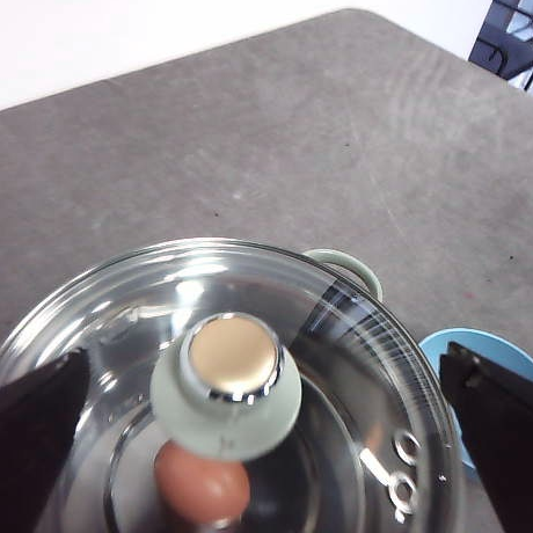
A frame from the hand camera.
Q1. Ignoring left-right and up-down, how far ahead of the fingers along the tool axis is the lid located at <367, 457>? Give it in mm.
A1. 144 mm

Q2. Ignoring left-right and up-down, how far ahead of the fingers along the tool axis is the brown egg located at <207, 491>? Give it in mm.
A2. 116 mm

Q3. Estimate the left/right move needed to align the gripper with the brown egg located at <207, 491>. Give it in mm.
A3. 33 mm left

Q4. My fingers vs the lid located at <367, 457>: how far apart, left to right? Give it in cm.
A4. 6.2 cm right

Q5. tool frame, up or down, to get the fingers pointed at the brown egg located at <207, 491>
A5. down

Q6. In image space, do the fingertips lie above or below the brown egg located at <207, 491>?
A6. above

